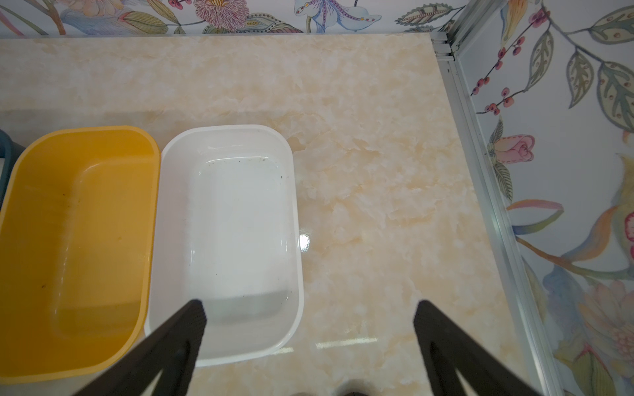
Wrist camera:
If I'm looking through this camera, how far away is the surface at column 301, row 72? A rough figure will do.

16 inches

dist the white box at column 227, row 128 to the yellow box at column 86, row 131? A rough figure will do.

7 inches

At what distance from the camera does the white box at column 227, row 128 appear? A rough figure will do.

11 inches

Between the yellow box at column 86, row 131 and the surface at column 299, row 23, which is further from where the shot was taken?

the surface at column 299, row 23

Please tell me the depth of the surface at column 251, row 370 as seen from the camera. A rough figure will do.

11 inches

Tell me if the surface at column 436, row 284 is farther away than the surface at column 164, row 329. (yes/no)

yes

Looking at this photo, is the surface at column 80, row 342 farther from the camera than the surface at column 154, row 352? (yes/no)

yes

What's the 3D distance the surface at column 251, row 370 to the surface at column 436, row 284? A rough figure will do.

11 inches

